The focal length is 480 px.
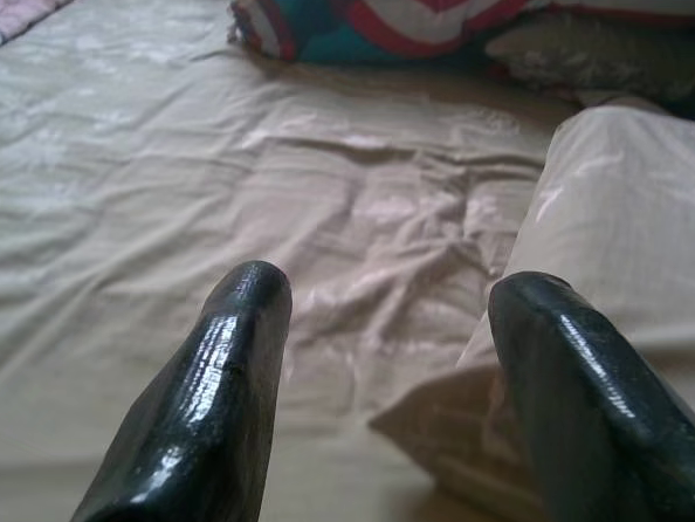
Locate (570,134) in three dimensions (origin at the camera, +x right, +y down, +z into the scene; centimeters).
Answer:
(29.9, -17.0, 61.9)

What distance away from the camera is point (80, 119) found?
0.615 meters

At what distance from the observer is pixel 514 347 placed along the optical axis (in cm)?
9.2

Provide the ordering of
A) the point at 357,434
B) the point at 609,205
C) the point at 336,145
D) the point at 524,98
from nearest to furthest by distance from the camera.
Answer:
the point at 357,434 → the point at 609,205 → the point at 336,145 → the point at 524,98

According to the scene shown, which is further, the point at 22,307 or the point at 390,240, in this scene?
the point at 390,240

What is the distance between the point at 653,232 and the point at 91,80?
2.470 feet

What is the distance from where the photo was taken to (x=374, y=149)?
65.6 centimetres

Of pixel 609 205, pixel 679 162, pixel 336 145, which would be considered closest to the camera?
pixel 609 205

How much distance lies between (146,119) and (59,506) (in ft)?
1.633

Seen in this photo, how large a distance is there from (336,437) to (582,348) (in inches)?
11.86

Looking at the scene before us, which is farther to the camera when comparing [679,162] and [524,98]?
[524,98]

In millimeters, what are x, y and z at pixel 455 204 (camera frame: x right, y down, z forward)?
(138, -72, 593)

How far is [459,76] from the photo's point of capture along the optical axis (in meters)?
0.866

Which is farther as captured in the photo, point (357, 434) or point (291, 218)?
point (291, 218)

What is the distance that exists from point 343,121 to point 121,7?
558 mm

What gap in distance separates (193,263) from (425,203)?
288 mm

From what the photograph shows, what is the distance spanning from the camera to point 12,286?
40.1cm

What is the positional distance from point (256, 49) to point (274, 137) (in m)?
0.291

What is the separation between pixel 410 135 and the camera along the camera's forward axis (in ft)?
2.294

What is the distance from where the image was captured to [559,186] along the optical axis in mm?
515

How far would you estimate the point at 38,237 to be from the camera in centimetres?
44.9

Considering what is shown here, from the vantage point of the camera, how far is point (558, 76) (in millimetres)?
830

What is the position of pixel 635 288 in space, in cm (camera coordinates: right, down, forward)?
(21.8, 2.1, 34.6)
